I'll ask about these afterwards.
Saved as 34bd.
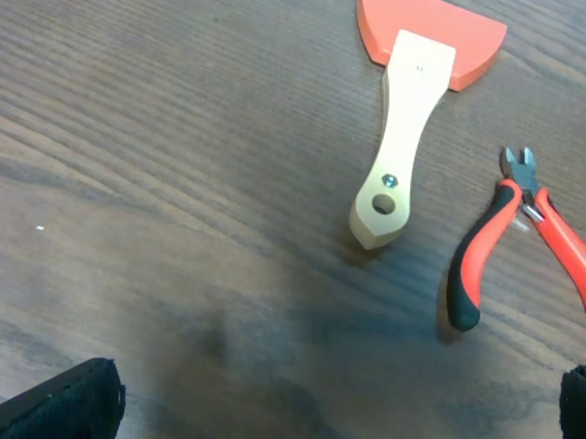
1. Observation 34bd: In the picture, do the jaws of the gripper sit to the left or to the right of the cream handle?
left
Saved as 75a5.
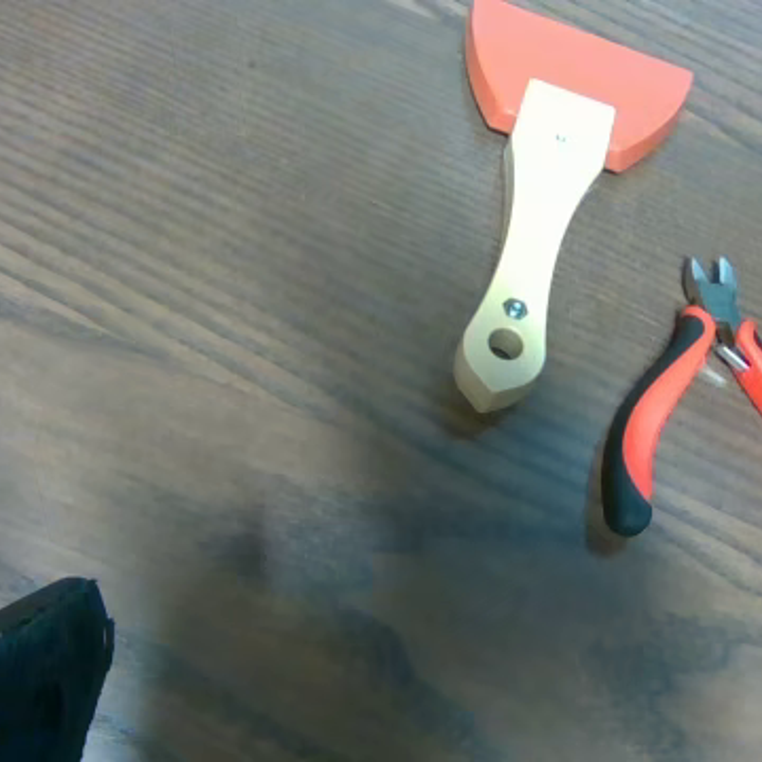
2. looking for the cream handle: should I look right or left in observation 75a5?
right
